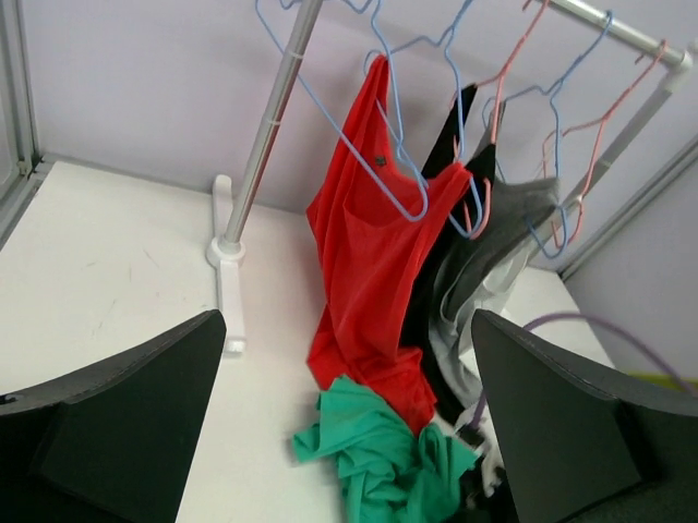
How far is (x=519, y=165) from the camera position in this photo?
2.849 feet

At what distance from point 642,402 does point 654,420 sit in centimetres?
1.1

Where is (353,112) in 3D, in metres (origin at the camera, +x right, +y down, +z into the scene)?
(0.003, -0.228, 0.626)

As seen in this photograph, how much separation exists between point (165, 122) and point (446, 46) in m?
0.473

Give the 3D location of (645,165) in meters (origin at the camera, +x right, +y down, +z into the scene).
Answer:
(0.633, -0.223, 0.912)

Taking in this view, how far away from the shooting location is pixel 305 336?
643 millimetres

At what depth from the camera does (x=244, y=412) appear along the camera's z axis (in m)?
0.526

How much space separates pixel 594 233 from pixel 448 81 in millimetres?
588

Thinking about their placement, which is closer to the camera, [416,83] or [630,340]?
[416,83]

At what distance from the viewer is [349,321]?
57.5cm

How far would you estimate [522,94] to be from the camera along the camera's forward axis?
748 millimetres

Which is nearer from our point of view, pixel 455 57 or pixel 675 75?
pixel 675 75

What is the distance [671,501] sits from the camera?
0.201ft

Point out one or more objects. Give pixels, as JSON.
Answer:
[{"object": "empty blue hanger", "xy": [397, 112]}]

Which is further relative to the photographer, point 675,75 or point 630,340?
point 630,340

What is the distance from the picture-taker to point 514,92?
75.3 centimetres

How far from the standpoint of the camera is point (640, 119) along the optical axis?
59.7cm

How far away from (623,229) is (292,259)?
795 mm
